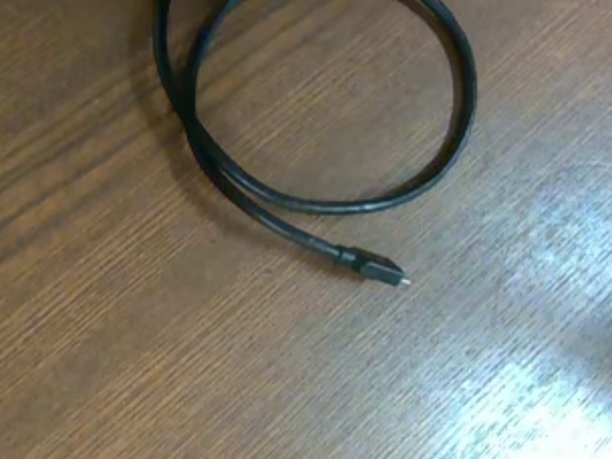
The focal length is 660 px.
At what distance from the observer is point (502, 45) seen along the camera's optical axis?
32.9 centimetres

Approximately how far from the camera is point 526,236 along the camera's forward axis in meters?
0.315

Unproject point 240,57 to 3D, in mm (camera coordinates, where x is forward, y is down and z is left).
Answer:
(282, -73, 29)

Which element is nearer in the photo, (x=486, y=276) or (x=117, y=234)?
(x=117, y=234)

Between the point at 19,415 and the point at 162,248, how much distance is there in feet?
0.274

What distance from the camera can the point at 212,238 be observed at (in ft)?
0.863

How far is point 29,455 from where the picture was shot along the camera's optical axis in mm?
223

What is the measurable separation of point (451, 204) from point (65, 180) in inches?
6.59

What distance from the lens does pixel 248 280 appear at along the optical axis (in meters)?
0.265

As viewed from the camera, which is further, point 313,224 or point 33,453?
point 313,224

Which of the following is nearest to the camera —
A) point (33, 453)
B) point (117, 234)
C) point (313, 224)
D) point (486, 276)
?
point (33, 453)

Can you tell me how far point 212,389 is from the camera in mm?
252

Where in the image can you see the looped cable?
(327, 87)

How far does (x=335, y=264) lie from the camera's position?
0.918 feet

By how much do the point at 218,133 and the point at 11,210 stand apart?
0.293 ft

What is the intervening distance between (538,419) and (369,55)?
17.6 cm

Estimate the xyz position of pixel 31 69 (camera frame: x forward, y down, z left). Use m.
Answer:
(0.250, -0.064, 0.109)

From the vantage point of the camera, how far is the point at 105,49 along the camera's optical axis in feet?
0.859
